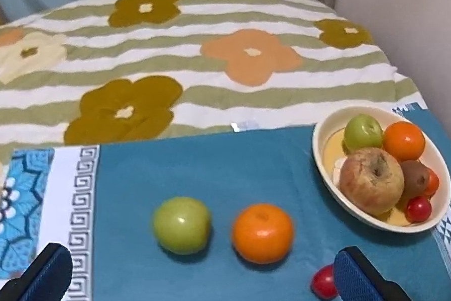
Q1. Reading the picture as a north-up map, is the small red fruit @ x=321, y=285 further north than the small green apple @ x=182, y=221?
A. yes
B. no
A1. B

Q2. If the arm on the image's right takes whichever of the two is further right, which does it take, the small red fruit @ x=321, y=285 or the small green apple @ x=182, y=221?
A. the small red fruit
B. the small green apple
A2. A

Q3. If I flick the small red fruit @ x=321, y=285 sideways toward whichever left-or-right border of the image is farthest, does it go right or left?
A. left
B. right
A3. A

Q4. A graduated filter darkens the photo progressively toward its bottom edge. Which of the small green apple @ x=182, y=221 or the small red fruit @ x=321, y=285 gets darkened more?
A. the small green apple
B. the small red fruit
A4. B

